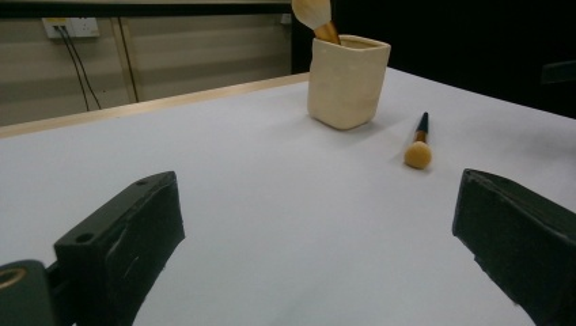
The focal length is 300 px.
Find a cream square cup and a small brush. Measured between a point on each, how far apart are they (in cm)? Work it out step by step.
Cream square cup: at (348, 64), depth ≈ 35.2 cm
Small brush: at (321, 23), depth ≈ 35.8 cm
Offset across the image ≈ 6.1 cm
Depth offset = 35.8 - 35.2 = 0.6 cm
Distance = √(offset across the image² + depth offset²) = √(6.1² + 0.6²) = 6.1 cm
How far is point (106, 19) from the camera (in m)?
1.199
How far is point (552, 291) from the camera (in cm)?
6.1
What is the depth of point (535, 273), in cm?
6.5
